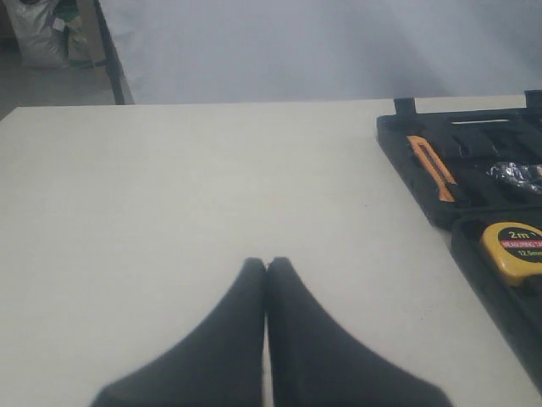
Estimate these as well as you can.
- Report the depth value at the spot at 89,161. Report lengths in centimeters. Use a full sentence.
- By my estimate, the spot at 89,161 is 51.2 centimeters from the camera.
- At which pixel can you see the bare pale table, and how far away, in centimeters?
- 169,212, 42.9 centimeters
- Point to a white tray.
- The camera can't see the white tray from here.
